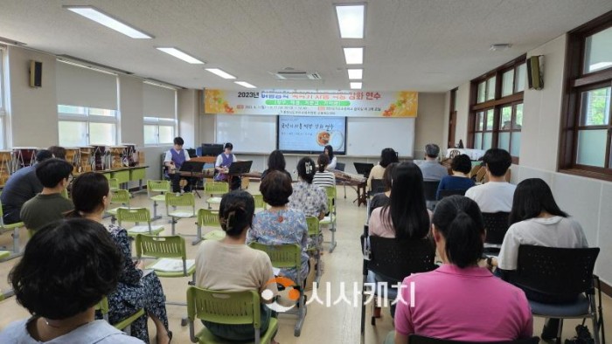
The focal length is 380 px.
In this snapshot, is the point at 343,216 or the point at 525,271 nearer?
the point at 525,271

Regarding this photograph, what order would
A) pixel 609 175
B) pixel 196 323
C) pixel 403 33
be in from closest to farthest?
pixel 196 323
pixel 609 175
pixel 403 33

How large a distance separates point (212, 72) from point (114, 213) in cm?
452

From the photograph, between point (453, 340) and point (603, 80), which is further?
point (603, 80)

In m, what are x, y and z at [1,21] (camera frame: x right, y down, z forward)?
(-3.65, -1.81, 4.51)

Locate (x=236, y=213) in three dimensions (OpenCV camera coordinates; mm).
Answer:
(-355, 212, 1927)

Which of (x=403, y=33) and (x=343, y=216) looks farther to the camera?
(x=343, y=216)

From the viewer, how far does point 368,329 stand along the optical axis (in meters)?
2.85

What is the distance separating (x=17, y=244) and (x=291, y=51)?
14.5 feet

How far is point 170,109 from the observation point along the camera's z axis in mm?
11039

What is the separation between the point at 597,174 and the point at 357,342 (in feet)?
10.7

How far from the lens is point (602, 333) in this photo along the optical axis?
7.60 feet

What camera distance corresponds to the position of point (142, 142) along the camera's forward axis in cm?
936

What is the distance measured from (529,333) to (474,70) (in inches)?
266

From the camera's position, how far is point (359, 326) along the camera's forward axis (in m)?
2.91

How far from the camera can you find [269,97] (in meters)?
11.0

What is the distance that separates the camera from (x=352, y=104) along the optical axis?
35.4 ft

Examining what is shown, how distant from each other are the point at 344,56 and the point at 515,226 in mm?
4537

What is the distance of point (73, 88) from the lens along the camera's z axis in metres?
7.20

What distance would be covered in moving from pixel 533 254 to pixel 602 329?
2.59ft

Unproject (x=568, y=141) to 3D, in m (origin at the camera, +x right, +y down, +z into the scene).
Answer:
(3.16, -0.37, 4.54)

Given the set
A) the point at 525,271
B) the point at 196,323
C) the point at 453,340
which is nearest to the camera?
the point at 453,340

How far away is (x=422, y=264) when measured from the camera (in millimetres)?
2246
